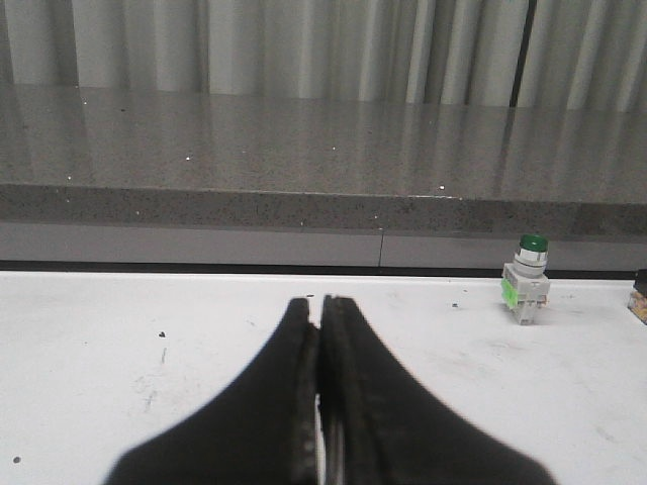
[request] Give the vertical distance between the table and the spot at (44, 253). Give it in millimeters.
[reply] 15 millimetres
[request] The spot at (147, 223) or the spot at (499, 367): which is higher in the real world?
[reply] The spot at (147, 223)
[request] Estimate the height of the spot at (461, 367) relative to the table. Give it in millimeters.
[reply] 0 millimetres
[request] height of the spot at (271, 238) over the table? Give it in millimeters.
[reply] 39 millimetres
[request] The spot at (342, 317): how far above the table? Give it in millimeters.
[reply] 201 millimetres
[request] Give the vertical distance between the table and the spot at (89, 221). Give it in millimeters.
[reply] 57 millimetres
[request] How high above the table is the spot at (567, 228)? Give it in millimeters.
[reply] 64 millimetres
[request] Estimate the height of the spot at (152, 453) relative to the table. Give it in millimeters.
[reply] 212 millimetres
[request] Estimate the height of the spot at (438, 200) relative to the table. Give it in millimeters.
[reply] 91 millimetres
